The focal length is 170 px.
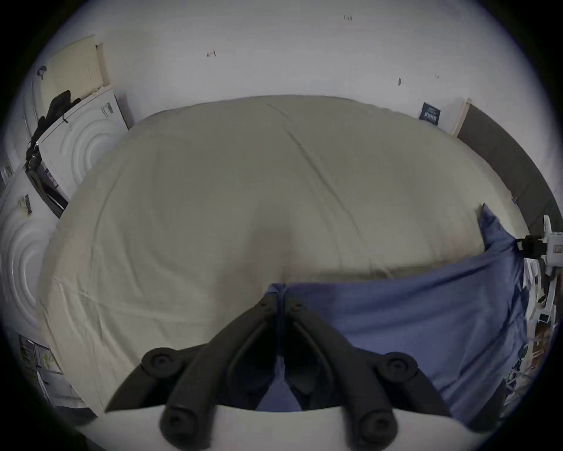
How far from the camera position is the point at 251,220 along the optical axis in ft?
0.68

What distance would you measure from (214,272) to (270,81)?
0.88 metres

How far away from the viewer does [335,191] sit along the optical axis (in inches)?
9.25

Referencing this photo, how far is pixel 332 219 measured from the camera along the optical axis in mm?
207

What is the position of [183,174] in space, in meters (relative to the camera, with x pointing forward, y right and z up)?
(0.264, -0.182, 0.095)

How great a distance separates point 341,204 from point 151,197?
0.32 meters

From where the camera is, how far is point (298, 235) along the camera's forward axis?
195mm

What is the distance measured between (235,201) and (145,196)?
190 millimetres

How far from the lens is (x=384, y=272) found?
168 mm

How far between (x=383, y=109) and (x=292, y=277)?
94.4 cm

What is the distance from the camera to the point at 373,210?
21.6 cm

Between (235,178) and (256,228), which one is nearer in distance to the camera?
(256,228)

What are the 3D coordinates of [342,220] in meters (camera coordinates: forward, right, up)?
(0.207, 0.079, 0.008)

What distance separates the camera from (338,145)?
31.3 centimetres

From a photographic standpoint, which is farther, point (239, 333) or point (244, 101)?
point (244, 101)

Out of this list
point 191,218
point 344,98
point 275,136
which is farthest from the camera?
point 344,98

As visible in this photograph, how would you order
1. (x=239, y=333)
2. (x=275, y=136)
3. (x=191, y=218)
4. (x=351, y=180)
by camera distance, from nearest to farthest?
(x=239, y=333) → (x=191, y=218) → (x=351, y=180) → (x=275, y=136)

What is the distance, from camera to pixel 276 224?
20.3 centimetres

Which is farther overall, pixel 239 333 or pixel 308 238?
pixel 308 238

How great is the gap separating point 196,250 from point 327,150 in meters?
0.29

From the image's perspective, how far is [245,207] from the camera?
0.718 feet

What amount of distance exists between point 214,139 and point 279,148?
16.0 centimetres

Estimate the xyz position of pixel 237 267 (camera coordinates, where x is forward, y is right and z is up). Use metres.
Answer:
(0.174, -0.048, -0.045)
